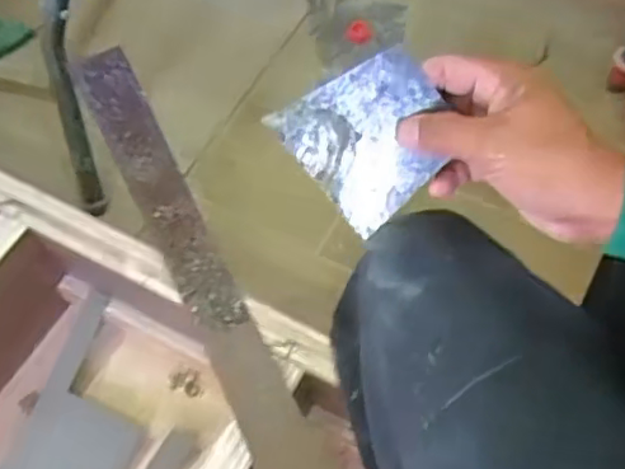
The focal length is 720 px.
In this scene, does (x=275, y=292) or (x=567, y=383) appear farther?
(x=275, y=292)

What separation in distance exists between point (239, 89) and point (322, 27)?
0.184 metres

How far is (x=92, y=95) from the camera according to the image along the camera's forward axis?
624 mm

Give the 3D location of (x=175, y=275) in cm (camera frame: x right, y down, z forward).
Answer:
(-12.0, 3.6, 64.3)

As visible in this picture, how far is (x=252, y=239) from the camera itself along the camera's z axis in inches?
41.92

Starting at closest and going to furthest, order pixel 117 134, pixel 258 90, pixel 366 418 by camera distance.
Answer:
pixel 366 418, pixel 117 134, pixel 258 90

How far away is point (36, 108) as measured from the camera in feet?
3.670

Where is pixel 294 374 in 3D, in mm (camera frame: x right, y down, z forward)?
(-15, 118, 608)

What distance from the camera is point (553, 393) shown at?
43.9cm

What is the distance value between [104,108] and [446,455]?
0.403 m

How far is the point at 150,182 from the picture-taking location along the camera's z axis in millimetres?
651

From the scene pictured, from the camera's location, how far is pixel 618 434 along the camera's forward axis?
428mm

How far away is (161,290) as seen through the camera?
64.5cm

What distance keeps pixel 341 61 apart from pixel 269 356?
2.204ft

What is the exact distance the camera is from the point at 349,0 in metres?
1.214

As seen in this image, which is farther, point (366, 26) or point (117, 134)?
point (366, 26)

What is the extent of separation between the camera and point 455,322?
18.80 inches

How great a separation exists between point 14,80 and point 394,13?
1.995ft

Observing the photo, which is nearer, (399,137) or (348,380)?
(399,137)

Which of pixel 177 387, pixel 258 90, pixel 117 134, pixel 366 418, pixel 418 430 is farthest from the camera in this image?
pixel 258 90

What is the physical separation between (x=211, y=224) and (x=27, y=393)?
0.369 meters

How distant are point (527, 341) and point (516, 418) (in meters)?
0.058

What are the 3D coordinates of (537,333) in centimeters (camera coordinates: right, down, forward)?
(15.1, 6.6, 47.0)
